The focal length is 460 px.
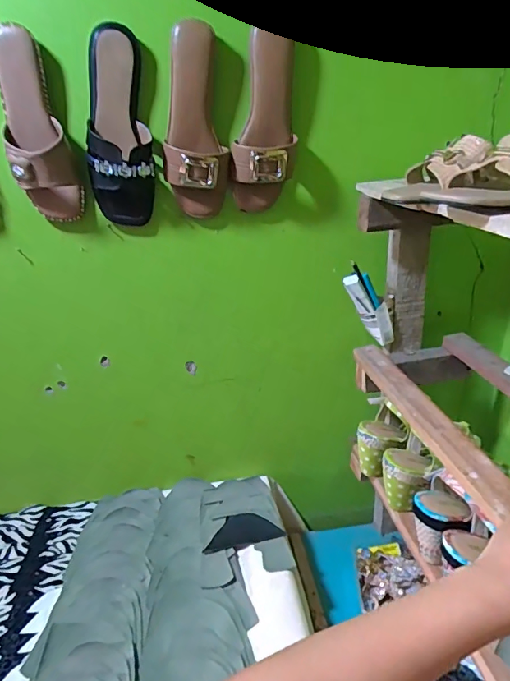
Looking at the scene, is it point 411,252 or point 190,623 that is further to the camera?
point 411,252

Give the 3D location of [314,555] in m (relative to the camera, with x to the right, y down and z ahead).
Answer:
(0.120, 0.436, 0.928)

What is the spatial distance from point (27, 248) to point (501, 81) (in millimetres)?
799

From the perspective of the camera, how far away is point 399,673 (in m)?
0.250

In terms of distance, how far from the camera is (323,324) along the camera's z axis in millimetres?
866

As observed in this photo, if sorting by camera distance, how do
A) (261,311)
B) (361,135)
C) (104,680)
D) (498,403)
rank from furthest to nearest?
(498,403) → (261,311) → (361,135) → (104,680)

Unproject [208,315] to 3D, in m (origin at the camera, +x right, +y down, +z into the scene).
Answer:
(-0.084, -0.044, 0.827)

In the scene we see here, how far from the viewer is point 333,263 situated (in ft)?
2.695

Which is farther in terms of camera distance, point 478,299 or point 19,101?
point 478,299

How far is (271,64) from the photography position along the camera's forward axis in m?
0.673

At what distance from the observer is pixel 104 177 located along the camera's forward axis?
680mm

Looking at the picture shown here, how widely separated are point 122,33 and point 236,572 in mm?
820

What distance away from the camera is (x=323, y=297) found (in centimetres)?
84.6

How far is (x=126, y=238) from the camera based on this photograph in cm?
75.5

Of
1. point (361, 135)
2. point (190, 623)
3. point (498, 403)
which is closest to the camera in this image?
point (190, 623)

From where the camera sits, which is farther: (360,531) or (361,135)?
(360,531)

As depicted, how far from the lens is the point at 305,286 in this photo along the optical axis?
0.835m

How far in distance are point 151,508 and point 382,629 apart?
709 millimetres

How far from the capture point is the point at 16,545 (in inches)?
33.00

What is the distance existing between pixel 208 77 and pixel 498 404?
32.42 inches

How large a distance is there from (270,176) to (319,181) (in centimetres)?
8.0

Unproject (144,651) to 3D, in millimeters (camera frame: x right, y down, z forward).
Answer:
(-157, 444, 648)

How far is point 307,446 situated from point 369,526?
0.232 metres
